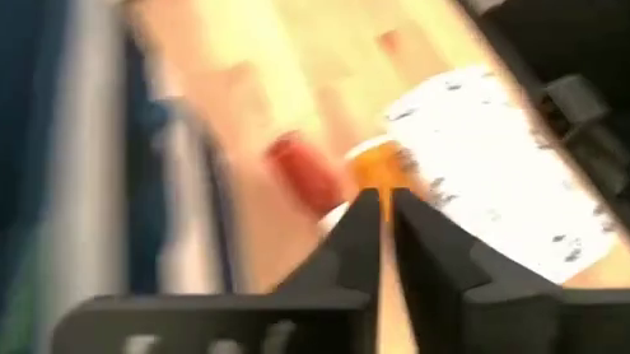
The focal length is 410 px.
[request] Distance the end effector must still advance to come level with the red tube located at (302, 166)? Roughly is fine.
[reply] 230 millimeters
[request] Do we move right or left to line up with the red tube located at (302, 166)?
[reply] left
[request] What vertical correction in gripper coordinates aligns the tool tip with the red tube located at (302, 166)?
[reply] down: 97 millimeters
